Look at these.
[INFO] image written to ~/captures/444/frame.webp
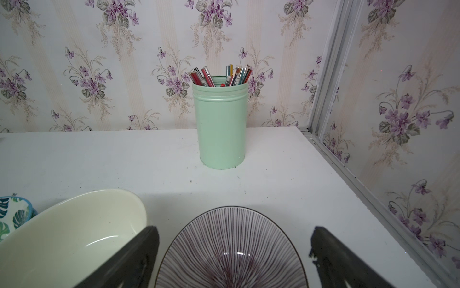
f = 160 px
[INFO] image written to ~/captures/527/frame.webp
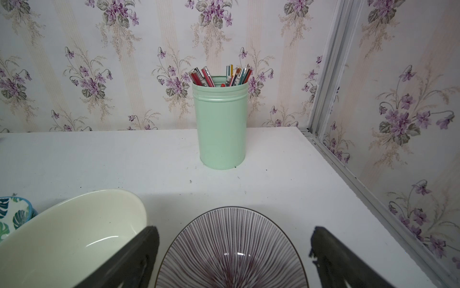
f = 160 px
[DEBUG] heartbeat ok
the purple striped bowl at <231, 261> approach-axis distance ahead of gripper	0.036 m
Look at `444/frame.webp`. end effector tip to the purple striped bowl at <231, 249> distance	0.095 m
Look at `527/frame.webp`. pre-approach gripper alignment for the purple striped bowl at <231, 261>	Left: 0.001 m and down: 0.090 m
